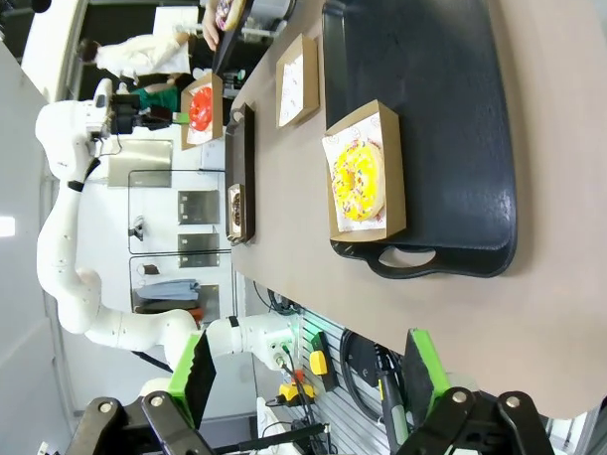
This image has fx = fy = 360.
Between pixel (317, 152) and pixel (122, 360), the one closer to the camera is pixel (317, 152).
Weighing pixel (347, 111) against pixel (578, 280) for camera distance, the nearer is pixel (578, 280).
Looking through the camera, pixel (606, 146) is about 174 mm away.
Pixel (484, 15) is at a depth of 252 mm.
